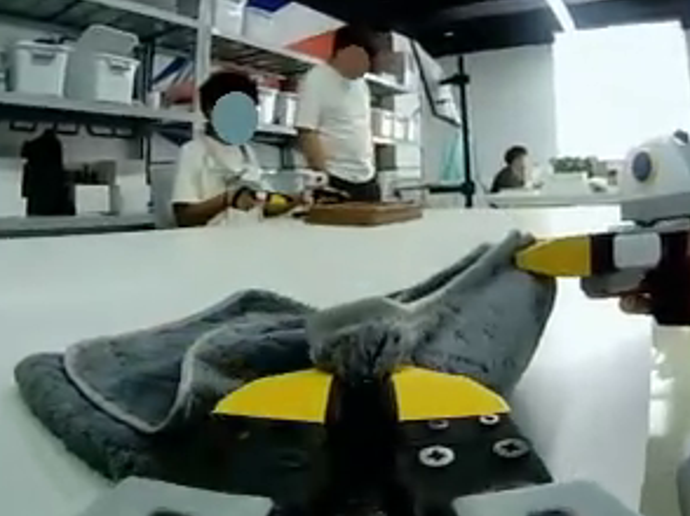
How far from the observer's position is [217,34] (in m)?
2.72

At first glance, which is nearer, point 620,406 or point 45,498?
point 45,498

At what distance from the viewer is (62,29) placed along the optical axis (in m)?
2.33

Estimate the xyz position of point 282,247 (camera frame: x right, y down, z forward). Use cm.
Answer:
(-12.9, -2.0, 103.1)

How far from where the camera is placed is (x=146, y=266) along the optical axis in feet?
2.51

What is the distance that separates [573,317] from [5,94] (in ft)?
7.26

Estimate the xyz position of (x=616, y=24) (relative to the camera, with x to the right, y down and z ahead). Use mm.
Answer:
(3226, -2581, 4728)

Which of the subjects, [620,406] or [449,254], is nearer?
[620,406]

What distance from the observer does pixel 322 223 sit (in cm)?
153.4

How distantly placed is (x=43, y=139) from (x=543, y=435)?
2709 mm

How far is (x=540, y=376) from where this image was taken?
0.32 metres

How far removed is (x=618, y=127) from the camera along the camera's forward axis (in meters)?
4.98

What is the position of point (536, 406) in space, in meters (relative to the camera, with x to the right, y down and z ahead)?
(0.112, 0.094, 0.274)

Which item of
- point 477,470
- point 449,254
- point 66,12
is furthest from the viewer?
point 66,12

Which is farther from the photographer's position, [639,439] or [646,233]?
[646,233]

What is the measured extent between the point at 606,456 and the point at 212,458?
0.21m

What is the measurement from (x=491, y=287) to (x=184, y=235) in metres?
1.07

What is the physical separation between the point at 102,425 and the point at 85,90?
2.35 meters

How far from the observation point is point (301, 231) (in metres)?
1.34

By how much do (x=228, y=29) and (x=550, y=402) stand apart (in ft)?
10.13

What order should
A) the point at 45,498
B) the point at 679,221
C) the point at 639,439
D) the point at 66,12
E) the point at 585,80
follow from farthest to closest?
the point at 585,80
the point at 66,12
the point at 679,221
the point at 639,439
the point at 45,498

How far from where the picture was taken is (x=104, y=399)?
24.3 cm

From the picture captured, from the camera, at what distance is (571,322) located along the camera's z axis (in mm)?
430
